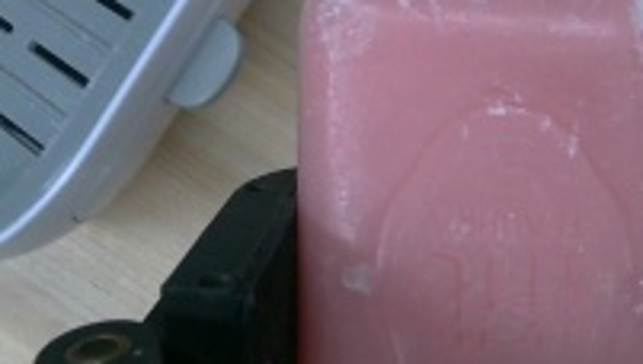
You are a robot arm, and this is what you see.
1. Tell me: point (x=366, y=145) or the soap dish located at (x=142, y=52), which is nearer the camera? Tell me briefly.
Point (x=366, y=145) is closer to the camera.
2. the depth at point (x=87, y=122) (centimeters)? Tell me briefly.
Looks like 13.9 cm.
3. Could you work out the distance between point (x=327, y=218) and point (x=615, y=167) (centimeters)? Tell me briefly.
roughly 3.5 cm
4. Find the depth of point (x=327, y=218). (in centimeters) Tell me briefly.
Its depth is about 8.6 cm.
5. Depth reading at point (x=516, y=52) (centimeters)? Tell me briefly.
Close to 7.9 cm.
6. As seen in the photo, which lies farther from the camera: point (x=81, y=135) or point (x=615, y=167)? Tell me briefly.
The farther one is point (x=81, y=135).
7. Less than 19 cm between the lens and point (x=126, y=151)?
Yes.
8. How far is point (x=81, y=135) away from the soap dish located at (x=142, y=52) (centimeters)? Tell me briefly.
About 1.9 cm, straight-line.
